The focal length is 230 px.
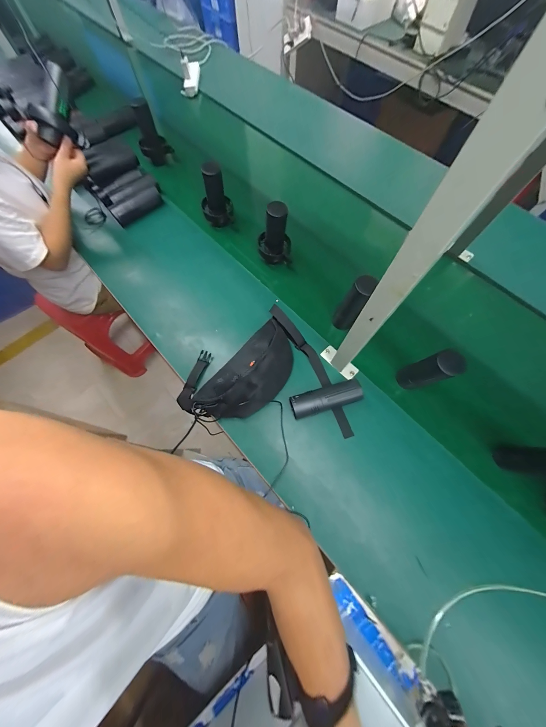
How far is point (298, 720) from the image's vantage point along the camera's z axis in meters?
0.293

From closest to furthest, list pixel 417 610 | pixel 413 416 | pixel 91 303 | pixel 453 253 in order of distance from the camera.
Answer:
pixel 417 610 → pixel 413 416 → pixel 453 253 → pixel 91 303

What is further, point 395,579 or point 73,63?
point 73,63

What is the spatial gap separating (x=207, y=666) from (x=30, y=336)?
5.977 ft

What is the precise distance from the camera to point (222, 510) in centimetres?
19.1

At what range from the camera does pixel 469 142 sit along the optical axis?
17.2 cm

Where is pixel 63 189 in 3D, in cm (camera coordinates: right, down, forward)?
(-60.1, -49.9, 66.9)

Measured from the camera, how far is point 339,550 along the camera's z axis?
49.3 cm

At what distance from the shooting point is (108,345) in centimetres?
113.9

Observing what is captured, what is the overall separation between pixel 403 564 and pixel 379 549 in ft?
0.148

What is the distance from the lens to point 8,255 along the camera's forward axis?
601mm

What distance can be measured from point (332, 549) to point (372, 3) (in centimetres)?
241.2

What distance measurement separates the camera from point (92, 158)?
73.8cm

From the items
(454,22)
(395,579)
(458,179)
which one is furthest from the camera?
(454,22)

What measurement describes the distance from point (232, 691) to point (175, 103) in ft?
6.454

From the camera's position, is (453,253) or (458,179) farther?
(453,253)

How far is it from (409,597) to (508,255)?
1.017 m

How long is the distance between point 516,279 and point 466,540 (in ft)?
2.720

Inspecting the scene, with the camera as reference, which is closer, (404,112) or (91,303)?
(91,303)

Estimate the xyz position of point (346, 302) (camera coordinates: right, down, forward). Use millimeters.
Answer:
(181, -149, 570)

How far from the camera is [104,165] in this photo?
2.496ft

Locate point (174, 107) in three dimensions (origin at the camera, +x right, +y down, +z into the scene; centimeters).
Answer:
(-46.9, -121.7, 110.6)

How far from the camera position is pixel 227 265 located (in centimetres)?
73.2
